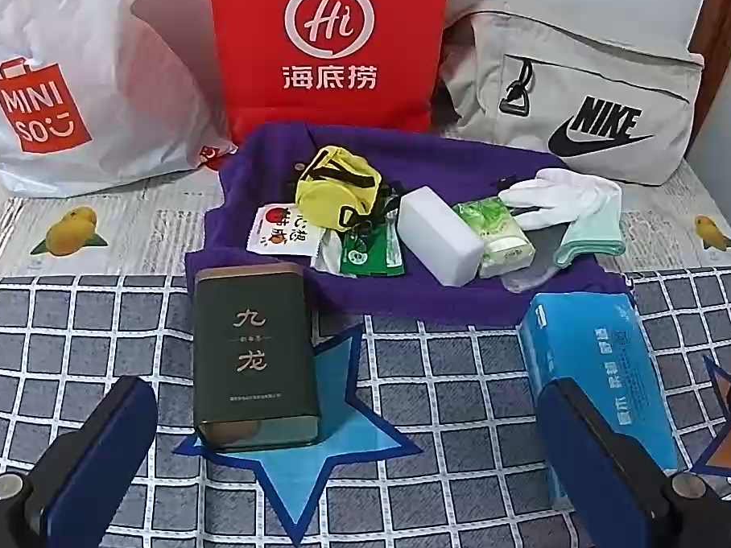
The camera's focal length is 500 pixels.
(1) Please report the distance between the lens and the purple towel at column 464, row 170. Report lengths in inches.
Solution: 21 in
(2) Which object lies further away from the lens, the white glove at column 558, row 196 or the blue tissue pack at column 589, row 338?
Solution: The white glove
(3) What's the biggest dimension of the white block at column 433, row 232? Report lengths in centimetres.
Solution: 9 cm
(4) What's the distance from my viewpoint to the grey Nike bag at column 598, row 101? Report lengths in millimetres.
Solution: 487 mm
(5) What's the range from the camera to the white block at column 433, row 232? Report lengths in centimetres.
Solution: 40 cm
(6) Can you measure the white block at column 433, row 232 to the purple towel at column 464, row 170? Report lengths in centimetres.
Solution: 15 cm
